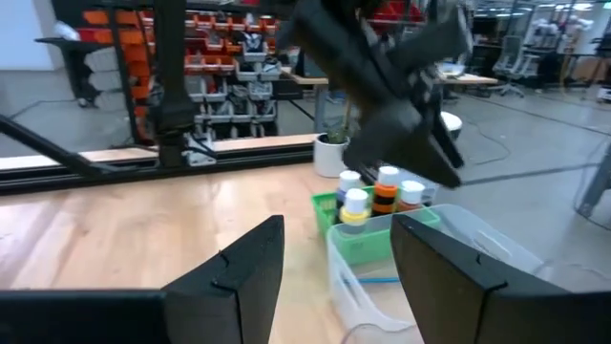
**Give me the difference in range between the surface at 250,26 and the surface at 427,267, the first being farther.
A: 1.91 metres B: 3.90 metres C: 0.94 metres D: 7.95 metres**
A: 1.91 metres

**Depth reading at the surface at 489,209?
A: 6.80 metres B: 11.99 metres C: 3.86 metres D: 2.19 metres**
D: 2.19 metres

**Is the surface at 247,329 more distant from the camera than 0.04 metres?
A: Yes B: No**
A: Yes

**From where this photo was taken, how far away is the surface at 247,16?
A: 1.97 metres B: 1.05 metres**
A: 1.97 metres

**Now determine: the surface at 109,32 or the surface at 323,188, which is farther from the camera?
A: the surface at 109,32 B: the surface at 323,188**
A: the surface at 109,32

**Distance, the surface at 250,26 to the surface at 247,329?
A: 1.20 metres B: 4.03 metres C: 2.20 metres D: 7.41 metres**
C: 2.20 metres

